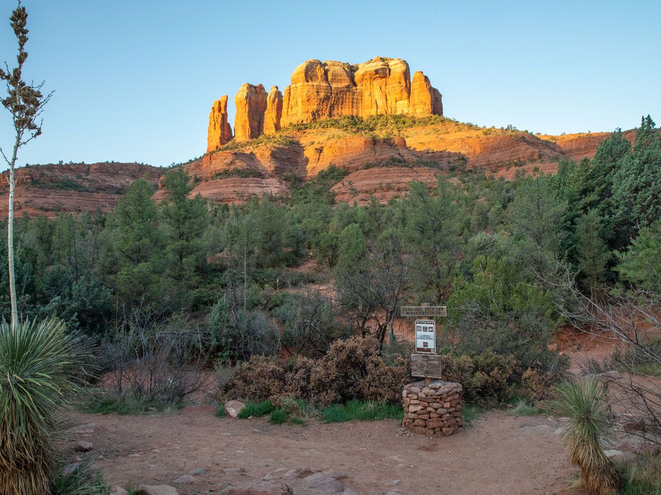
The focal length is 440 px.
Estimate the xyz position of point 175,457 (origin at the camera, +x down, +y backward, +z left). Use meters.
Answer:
(2.73, -5.71, 2.01)

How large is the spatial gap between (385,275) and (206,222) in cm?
1757

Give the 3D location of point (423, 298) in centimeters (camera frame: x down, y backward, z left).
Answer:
(196, -1656, -355)

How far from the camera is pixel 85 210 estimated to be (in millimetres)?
60718

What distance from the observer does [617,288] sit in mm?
14039

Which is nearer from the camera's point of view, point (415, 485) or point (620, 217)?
point (415, 485)

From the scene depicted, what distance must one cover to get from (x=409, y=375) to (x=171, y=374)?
17.2 ft

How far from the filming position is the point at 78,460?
16.4 feet

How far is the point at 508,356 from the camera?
9195 millimetres

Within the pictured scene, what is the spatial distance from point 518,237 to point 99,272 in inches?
676

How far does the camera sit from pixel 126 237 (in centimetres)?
1752

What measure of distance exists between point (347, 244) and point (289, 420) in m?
15.4

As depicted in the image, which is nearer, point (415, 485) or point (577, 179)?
point (415, 485)

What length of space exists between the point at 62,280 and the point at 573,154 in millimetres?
63341

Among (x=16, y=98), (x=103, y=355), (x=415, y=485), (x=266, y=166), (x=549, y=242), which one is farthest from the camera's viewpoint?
(x=266, y=166)

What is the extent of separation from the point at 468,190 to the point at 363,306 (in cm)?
3508

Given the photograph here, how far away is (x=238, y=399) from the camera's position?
8698 millimetres

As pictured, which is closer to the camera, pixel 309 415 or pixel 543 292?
pixel 309 415

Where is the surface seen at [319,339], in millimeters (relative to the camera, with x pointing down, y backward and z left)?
(2471, -11714, 293)

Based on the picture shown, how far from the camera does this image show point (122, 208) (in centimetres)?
1810

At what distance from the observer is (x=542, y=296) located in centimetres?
1209

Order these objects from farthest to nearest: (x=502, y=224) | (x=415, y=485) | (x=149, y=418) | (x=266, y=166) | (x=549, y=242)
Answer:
(x=266, y=166) > (x=502, y=224) > (x=549, y=242) > (x=149, y=418) > (x=415, y=485)

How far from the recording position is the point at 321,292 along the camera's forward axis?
680 inches
